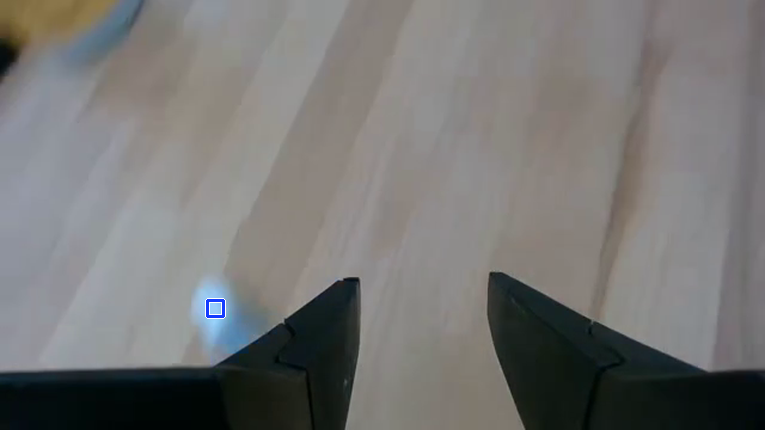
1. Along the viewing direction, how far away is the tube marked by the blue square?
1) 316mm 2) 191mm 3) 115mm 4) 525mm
2
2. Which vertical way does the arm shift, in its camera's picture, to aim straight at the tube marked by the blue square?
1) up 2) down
2
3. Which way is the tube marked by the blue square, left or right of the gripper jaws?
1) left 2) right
1
